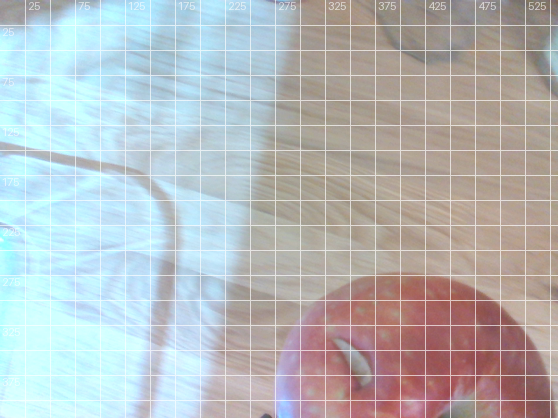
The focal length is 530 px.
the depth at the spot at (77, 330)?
The depth of the spot at (77, 330) is 13.5 inches.
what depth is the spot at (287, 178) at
Looking through the camera, the spot at (287, 178) is about 13.8 inches away.
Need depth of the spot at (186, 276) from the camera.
Looking through the camera, the spot at (186, 276) is about 13.6 inches away.
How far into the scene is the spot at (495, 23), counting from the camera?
Looking through the camera, the spot at (495, 23) is about 13.9 inches away.
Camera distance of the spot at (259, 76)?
The distance from the camera to the spot at (259, 76) is 14.1 inches.
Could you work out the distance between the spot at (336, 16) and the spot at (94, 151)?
The spot at (94, 151) lies at a distance from the spot at (336, 16) of about 7.4 inches.
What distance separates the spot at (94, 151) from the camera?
The spot at (94, 151) lies at roughly 14.1 inches from the camera.
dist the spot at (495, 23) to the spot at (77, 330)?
Measured in 3D, the distance from the spot at (495, 23) to the spot at (77, 330) is 13.3 inches.
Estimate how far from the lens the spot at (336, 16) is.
The range from the camera to the spot at (336, 16) is 14.2 inches.
